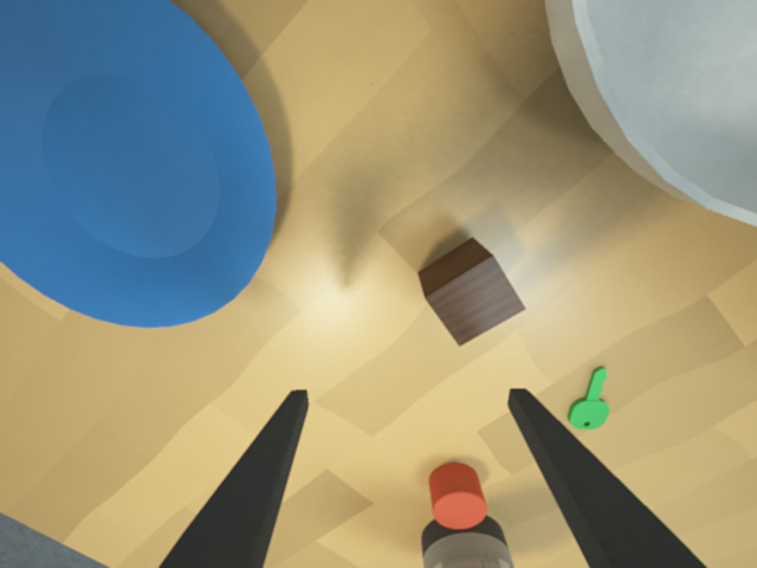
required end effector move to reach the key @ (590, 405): right 12 centimetres, then down 5 centimetres, then forward 5 centimetres
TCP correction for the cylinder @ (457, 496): right 4 centimetres, then down 11 centimetres
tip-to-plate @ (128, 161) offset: left 13 centimetres, then up 9 centimetres, then forward 6 centimetres
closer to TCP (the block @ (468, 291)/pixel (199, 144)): the block @ (468, 291)
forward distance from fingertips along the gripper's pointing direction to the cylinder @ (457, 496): 4 centimetres
